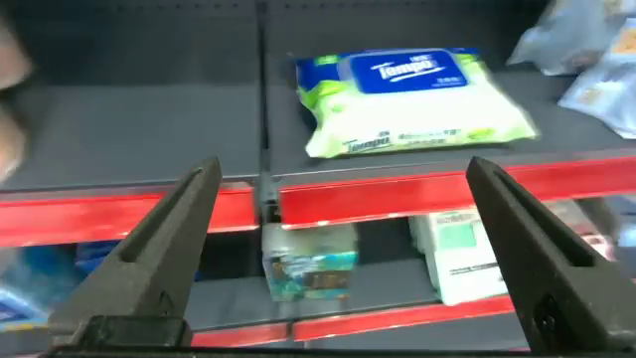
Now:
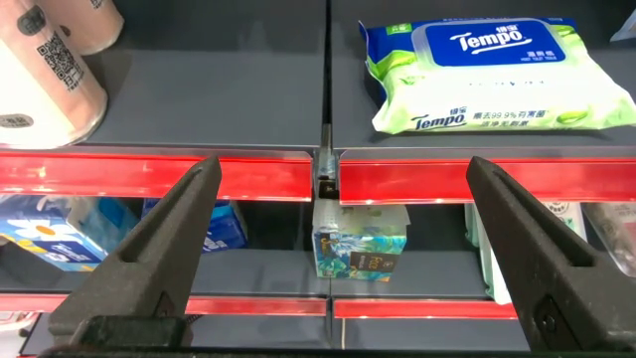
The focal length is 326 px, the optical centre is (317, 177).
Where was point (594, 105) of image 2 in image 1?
[496, 122]
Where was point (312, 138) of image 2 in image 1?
[252, 168]
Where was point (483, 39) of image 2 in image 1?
[399, 68]
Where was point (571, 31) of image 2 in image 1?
[472, 59]
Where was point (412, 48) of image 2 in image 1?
[338, 78]
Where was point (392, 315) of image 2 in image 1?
[350, 331]
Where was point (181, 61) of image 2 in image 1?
[112, 97]
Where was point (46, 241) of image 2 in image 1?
out of view
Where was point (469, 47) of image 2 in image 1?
[388, 75]
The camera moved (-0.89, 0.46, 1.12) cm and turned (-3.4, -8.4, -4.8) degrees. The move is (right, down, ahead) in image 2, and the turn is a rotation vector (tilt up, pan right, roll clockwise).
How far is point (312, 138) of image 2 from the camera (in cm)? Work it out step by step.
Match in image 1: (252, 168)
Lens distortion: small
Corrected for the turn = (252, 168) rotated by (3.4, 8.4, 4.8) degrees = (302, 146)
Parallax in x = 302 − 312 = -10 px
Pixels from centre = 302 − 317 = -15 px
Depth = (focal length × move right − pixels from centre × move ahead) / parallax = (326 × (-0.89) − (-15) × 1.12) / (-10) = (-290.14 − (-16.8)) / (-10) = -273.34 / (-10) = 27.3 cm
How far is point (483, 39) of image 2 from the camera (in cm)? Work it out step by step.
Match in image 1: (399, 68)
Lens distortion: small
Corrected for the turn = (399, 68) rotated by (3.4, 8.4, 4.8) degrees = (465, 50)
Parallax in x = 465 − 483 = -18 px
Pixels from centre = 465 − 317 = 148 px
Depth = (focal length × move right − pixels from centre × move ahead) / parallax = (326 × (-0.89) − 148 × 1.12) / (-18) = (-290.14 − 165.76) / (-18) = -455.9 / (-18) = 25.3 cm
